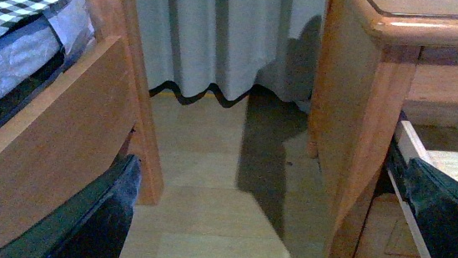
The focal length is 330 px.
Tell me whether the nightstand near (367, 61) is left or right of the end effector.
Right, I think.
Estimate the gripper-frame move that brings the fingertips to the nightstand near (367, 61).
Shift 131 mm to the right, 78 mm down and 261 mm forward.
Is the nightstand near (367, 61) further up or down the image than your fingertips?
The nightstand near (367, 61) is further up in the image.
